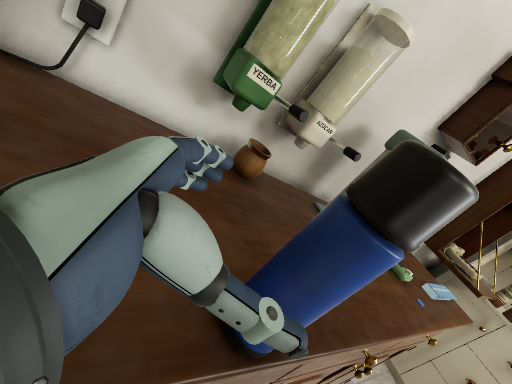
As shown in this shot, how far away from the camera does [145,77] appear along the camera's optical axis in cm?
48.4

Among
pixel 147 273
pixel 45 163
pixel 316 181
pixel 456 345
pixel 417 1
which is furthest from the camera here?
pixel 456 345

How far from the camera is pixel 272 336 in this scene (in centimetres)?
9.8

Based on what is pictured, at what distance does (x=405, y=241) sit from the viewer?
18.1cm

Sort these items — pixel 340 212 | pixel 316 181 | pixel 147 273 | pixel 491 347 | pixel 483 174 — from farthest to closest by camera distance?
pixel 491 347, pixel 483 174, pixel 316 181, pixel 147 273, pixel 340 212

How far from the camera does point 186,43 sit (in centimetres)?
46.7

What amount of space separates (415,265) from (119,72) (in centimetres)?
129.7

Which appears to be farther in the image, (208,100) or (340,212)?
(208,100)

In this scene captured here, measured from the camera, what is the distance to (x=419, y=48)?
2.081 ft

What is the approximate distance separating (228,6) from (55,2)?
27.7 cm

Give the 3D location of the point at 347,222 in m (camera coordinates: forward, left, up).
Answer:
(0.196, -0.075, -0.025)

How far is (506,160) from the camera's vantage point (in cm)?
121.6

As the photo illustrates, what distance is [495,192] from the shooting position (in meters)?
1.22

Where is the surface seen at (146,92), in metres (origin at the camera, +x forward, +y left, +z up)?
(0.502, 0.228, 0.207)

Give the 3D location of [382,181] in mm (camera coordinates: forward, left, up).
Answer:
(187, -98, 8)

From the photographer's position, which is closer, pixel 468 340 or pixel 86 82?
pixel 86 82

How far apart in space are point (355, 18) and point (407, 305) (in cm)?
74.3

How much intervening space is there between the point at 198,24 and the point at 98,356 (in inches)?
20.35

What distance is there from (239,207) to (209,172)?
0.31 meters

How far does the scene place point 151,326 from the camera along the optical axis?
0.23 metres

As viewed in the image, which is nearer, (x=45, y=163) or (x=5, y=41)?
(x=45, y=163)

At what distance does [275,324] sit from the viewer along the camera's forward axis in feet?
0.32

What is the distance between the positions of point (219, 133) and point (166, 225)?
1.867 ft
